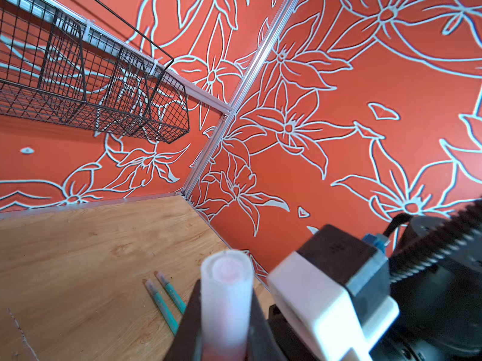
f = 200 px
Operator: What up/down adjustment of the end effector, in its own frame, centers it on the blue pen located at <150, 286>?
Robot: 33.7 cm down
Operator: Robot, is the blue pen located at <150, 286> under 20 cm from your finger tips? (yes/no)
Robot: no
